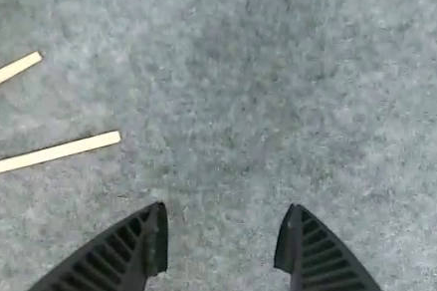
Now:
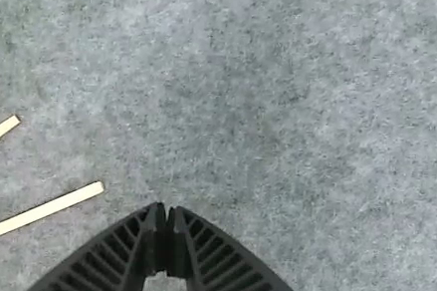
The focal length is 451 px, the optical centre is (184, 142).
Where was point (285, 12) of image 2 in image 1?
out of view
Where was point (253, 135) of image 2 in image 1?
[274, 106]
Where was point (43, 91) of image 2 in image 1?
[67, 29]
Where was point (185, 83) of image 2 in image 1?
[215, 43]
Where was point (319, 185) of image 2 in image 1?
[329, 165]
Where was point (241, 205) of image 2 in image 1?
[252, 173]
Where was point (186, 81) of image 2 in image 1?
[216, 42]
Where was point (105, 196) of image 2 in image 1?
[121, 146]
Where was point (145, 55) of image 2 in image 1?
[178, 8]
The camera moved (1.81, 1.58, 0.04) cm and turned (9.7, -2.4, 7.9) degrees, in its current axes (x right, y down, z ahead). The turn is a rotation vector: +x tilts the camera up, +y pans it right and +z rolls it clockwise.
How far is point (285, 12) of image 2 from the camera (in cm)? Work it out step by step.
Match in image 1: out of view, so can't triangulate
Estimated depth ~ 20.7 cm
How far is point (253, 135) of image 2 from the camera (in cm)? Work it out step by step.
Match in image 1: (274, 106)
Lens distortion: small
Without the rotation = (274, 106) rotated by (-9.7, 2.4, -7.9) degrees = (293, 169)
Disparity in x = 293 - 253 = 40 px
Pixels from centre = 293 - 184 = 109 px
Depth = (focal length * move right - pixels from centre * move ahead) / disparity = (451 * 1.81 - 109 * 0.04) / 40 = (816.31 - 4.36) / 40 = 811.95 / 40 = 20.3 cm
